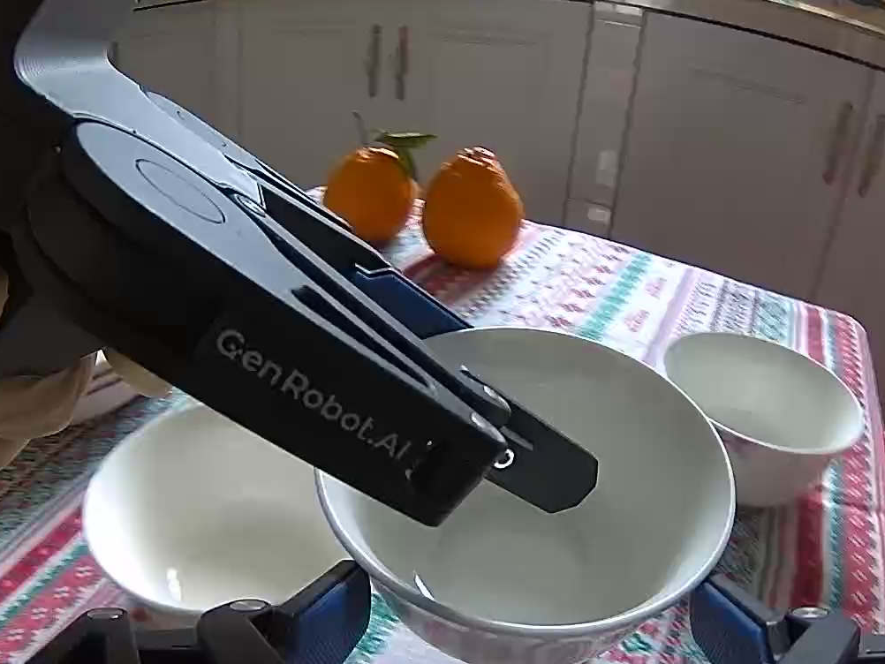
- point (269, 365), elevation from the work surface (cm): 16.1
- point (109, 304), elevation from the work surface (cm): 17.2
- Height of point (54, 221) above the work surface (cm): 18.3
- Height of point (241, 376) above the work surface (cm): 16.0
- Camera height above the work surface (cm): 20.8
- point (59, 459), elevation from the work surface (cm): 0.0
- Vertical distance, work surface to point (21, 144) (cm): 19.2
